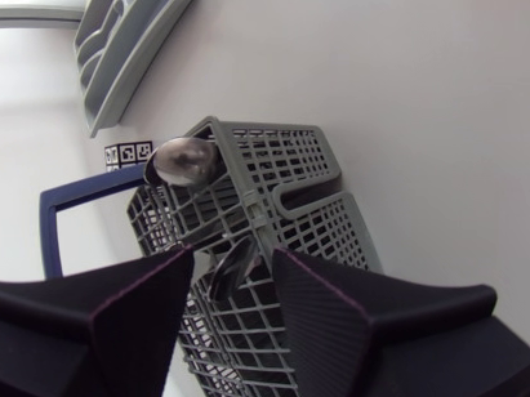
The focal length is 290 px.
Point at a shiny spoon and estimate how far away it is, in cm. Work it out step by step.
Position in the image: (179, 163)
Endpoints: (152, 155), (217, 167)
Apparent size = √((217 - 152)² + (167 - 155)²) = 66 px
True size ≈ 3.6 cm
Distance from the camera = focal length · true size / apparent size = 290 · 3.6 / 66 = 15.8 cm
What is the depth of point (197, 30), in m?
0.334
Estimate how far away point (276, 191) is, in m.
0.165
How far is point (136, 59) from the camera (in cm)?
37.4
